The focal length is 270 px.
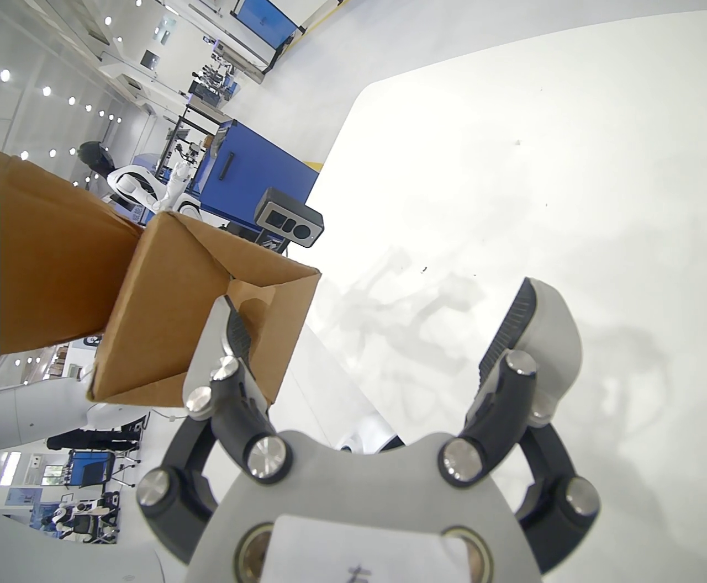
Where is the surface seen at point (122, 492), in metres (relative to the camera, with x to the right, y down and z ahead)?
(-3.662, 3.222, 3.735)

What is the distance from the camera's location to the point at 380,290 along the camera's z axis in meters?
0.437

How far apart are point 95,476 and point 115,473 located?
28.9cm

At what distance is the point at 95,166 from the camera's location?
1860mm

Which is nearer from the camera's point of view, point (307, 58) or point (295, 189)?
point (295, 189)

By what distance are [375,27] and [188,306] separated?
331.3 centimetres

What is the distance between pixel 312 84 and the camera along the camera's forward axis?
3.052m

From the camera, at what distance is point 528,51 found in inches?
14.85

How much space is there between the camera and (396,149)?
52.2 centimetres

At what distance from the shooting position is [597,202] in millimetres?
265

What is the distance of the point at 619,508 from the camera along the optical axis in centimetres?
19.0

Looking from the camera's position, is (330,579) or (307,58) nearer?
(330,579)

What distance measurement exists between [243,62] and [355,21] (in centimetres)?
288.2

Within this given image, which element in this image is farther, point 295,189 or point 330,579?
point 295,189

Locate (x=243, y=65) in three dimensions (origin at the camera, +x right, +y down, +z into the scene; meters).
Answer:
(-2.062, -3.888, 4.492)

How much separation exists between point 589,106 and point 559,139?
0.158ft

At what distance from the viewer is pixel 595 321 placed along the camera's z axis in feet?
0.786

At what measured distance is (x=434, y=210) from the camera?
41.0cm

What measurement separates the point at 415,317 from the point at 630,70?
0.386m

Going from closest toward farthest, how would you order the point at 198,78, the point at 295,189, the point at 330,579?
the point at 330,579 < the point at 295,189 < the point at 198,78

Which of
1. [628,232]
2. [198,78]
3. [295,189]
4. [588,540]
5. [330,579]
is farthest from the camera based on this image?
[198,78]

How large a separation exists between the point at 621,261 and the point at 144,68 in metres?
6.993

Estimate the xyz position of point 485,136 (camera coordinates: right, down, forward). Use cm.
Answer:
(18.7, -21.8, 38.7)
